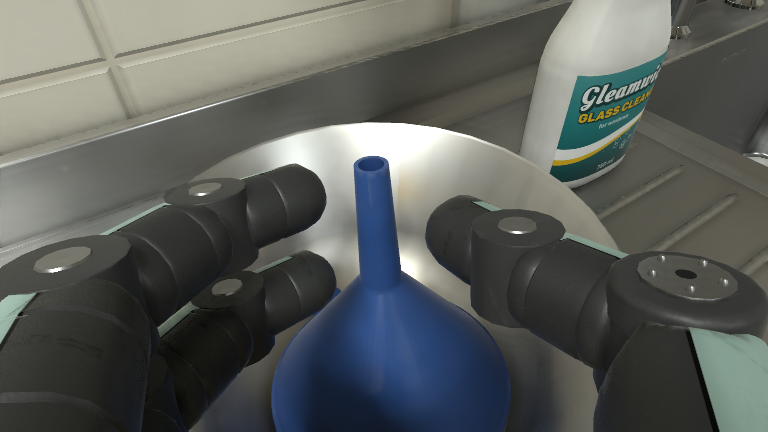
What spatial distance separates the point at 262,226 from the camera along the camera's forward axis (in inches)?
5.05

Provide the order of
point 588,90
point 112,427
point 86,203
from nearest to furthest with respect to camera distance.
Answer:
point 112,427, point 588,90, point 86,203

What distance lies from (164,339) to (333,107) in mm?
328

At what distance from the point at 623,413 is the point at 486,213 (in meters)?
0.071

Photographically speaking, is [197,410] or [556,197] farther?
[556,197]

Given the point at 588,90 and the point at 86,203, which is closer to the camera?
the point at 588,90

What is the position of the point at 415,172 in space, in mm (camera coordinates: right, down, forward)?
(19, -26, 280)

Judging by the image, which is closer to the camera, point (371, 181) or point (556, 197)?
point (371, 181)

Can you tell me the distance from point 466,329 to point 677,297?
136 mm

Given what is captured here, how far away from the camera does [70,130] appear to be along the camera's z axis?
0.322 metres

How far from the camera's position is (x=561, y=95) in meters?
0.318

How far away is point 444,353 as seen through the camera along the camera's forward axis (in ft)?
0.634

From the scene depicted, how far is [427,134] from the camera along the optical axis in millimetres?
269

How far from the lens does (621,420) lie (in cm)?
6.9

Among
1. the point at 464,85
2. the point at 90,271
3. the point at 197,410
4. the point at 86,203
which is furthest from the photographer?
the point at 464,85

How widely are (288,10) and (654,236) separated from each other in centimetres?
31.9

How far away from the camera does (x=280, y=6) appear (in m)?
0.355

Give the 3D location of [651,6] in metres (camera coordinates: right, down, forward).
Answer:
(0.169, -0.133, 0.297)

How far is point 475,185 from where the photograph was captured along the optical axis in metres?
0.267

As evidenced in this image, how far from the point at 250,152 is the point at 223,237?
0.483 ft

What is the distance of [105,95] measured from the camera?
32.2 centimetres

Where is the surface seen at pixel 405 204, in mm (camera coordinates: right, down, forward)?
(13, -7, 290)

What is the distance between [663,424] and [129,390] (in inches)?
2.92
